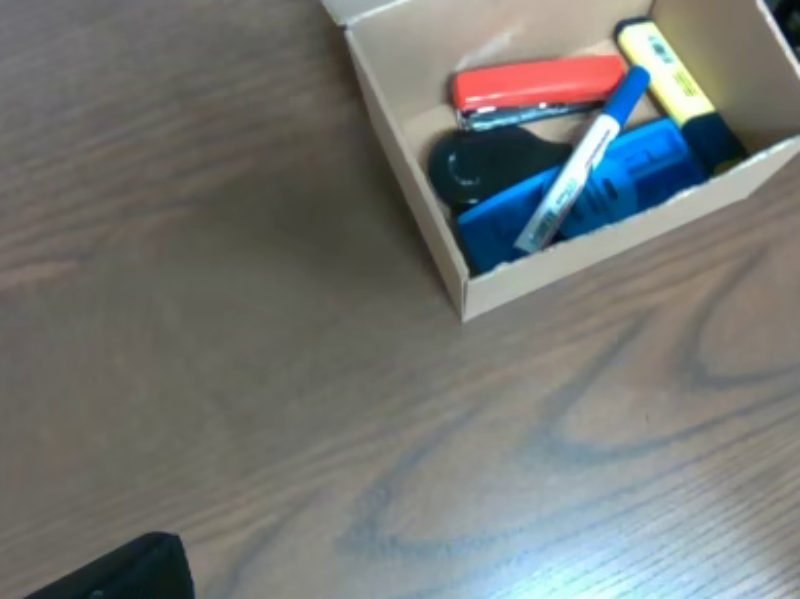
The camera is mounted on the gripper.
Does a leftward nudge carry the blue-capped marker at pixel column 561, row 197 away from the centre or toward the centre of the image? Answer: toward the centre
If a robot sorting these two by position mixed up its rule and ordered them right-to-left instead of left-to-right, which comes first, the blue-capped marker at pixel column 561, row 197 or the yellow highlighter at pixel column 712, row 140? Answer: the yellow highlighter
Which side of centre would the yellow highlighter at pixel column 712, row 140 appear on in a copy of this photo wrongly mirrored left-to-right once, right or left? Answer: left
